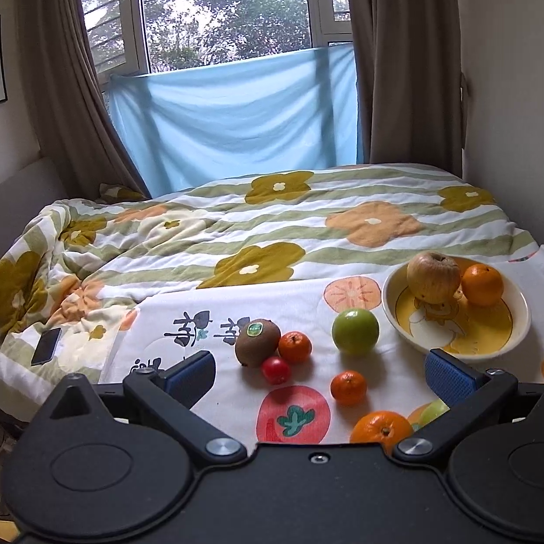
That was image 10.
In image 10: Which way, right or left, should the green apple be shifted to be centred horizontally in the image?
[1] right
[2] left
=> 2
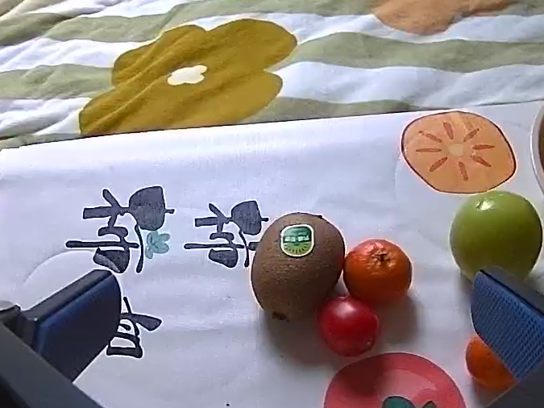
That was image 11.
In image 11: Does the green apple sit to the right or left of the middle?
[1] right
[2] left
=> 1
